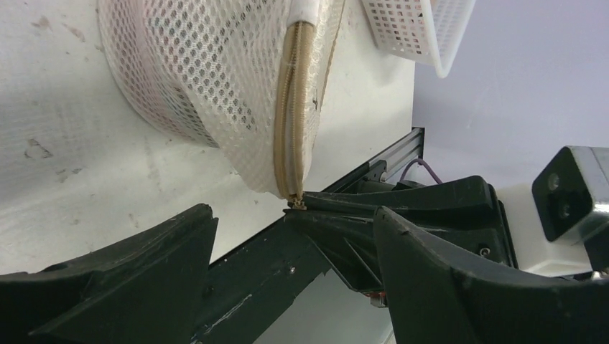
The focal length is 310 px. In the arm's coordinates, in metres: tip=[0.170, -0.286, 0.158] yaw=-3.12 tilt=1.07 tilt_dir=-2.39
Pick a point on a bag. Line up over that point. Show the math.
Bag: at (218, 62)
Going straight down, the gripper lands at: (141, 167)
Error right in the picture ≈ -0.009 m, after correcting for the viewing angle (in raw pixels, the point is right of the landing spot)
Error up in the picture ≈ 0.068 m
Picture right, in the arm's axes = (cos(yaw), sin(yaw)) = (cos(-3.12), sin(-3.12)) = (-1.000, -0.022)
Picture up, in the arm's axes = (-sin(yaw), cos(yaw)) = (0.022, -1.000)
Move = error right · picture right + error up · picture up = -0.009 · (-1.000, -0.022) + 0.068 · (0.022, -1.000) = (0.010, -0.068) m
New position = tip + move = (0.170, -0.286) + (0.010, -0.068) = (0.180, -0.354) m
Length of the move = √(0.010² + (-0.068)²) = 0.069 m
Lined up already (within 0.02 m)? 0.069 ≥ 0.02, so no
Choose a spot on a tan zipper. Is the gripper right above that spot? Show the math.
Tan zipper: at (290, 107)
Going straight down, the gripper lands at: (141, 167)
Error right in the picture ≈ -0.003 m
Error up in the picture ≈ 0.049 m
Picture right, in the arm's axes = (cos(yaw), sin(yaw)) = (cos(-3.12), sin(-3.12)) = (-1.000, -0.022)
Picture up, in the arm's axes = (-sin(yaw), cos(yaw)) = (0.022, -1.000)
Move = error right · picture right + error up · picture up = -0.003 · (-1.000, -0.022) + 0.049 · (0.022, -1.000) = (0.004, -0.049) m
New position = tip + move = (0.170, -0.286) + (0.004, -0.049) = (0.174, -0.335) m
Length of the move = √(0.004² + (-0.049)²) = 0.049 m
Lined up (within 0.02 m)? 0.049 ≥ 0.02, so no
